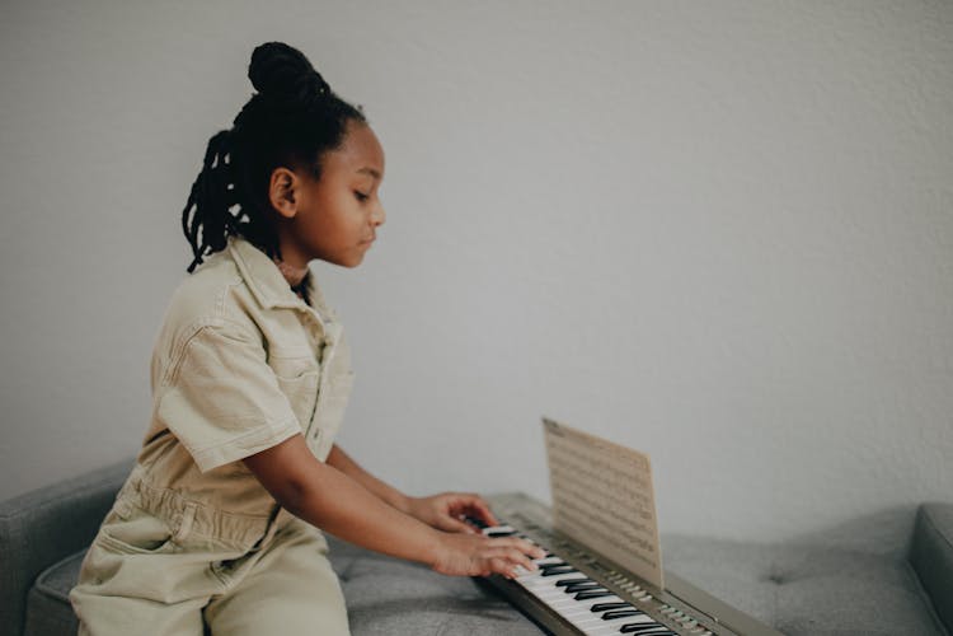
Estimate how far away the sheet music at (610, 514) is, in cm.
113.4
